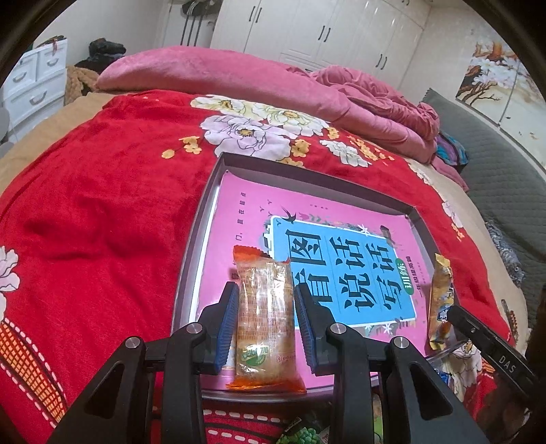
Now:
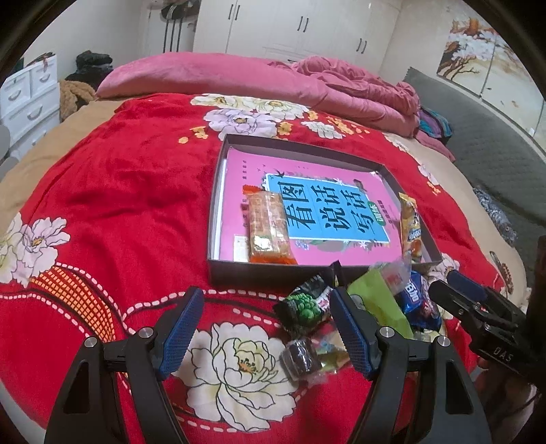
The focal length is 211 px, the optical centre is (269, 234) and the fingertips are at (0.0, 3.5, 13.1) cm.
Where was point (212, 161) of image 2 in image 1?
[199, 189]
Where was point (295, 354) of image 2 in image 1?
out of view
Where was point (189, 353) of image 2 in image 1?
out of view
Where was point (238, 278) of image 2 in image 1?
[215, 400]
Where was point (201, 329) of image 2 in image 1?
out of view
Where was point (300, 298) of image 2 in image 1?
[300, 437]
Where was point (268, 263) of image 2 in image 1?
[258, 391]
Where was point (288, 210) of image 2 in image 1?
[297, 280]
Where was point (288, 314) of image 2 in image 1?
out of view
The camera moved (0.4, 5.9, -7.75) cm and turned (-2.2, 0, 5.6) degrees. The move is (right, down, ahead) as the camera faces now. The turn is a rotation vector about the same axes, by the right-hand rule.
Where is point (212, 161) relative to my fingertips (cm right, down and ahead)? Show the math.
Match in image 1: (199, 189)
Lens distortion: too large to triangulate
Depth by eye ≈ 28.6 cm
Right of the camera ≈ -8.2 cm
Down from the camera ≈ -10.6 cm
Offset = (right, down, depth) - fingertips = (-8.2, -10.6, 28.6) - (0.0, 3.5, 13.1) = (-8.2, -14.1, 15.5) cm
If I closed now, would that point be between the fingertips? no
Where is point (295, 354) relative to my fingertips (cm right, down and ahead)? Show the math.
Match in image 1: out of view, so can't triangulate
Depth by eye ≈ 13.7 cm
Right of the camera ≈ 1.9 cm
Down from the camera ≈ 8.9 cm
Offset = (right, down, depth) - fingertips = (1.9, 8.9, 13.7) - (0.0, 3.5, 13.1) = (1.9, 5.4, 0.6) cm
If I closed now, would that point be between the fingertips? no
